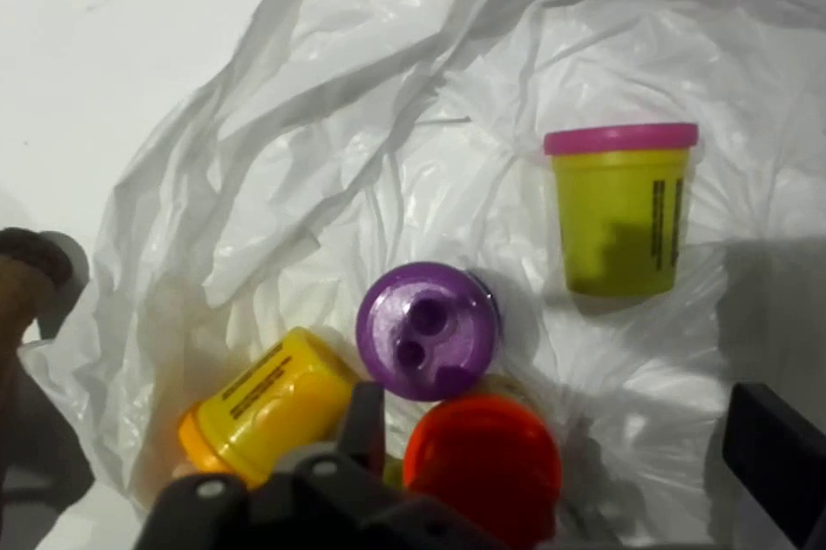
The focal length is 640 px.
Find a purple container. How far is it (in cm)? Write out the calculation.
Pixel: (429, 323)
Endpoints: (356, 331), (498, 331)
Apparent size = 498 - 356 = 142 px
Real size ≈ 4.5 cm
Depth = focal length * real size / apparent size = 640 * 4.5 / 142 = 20.3 cm
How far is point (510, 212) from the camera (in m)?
0.248
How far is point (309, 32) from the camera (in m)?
0.216
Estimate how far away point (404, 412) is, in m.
0.258
